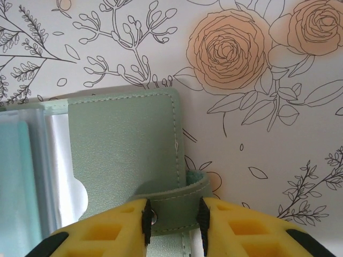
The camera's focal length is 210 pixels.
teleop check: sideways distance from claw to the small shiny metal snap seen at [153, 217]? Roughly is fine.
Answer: Left by 1 cm.
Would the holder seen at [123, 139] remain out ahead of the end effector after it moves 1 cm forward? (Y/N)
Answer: Y.
